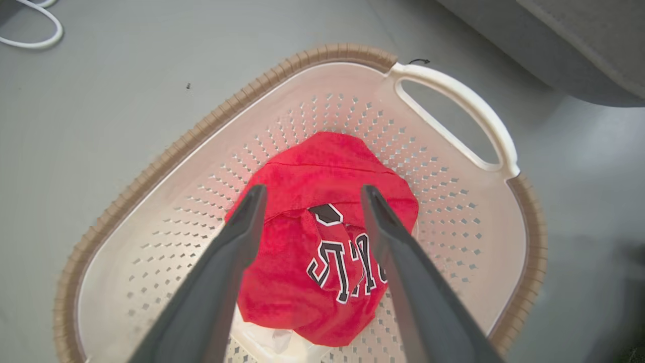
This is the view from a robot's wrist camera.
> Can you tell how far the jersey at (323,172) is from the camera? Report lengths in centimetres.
~25.0 centimetres
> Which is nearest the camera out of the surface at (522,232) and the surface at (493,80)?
the surface at (522,232)
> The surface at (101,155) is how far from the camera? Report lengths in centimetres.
~31.1 centimetres
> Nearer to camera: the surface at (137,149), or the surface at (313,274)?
the surface at (313,274)
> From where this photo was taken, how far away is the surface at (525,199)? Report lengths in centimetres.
~16.1 centimetres
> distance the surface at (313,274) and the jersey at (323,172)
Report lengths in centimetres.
~9.8 centimetres
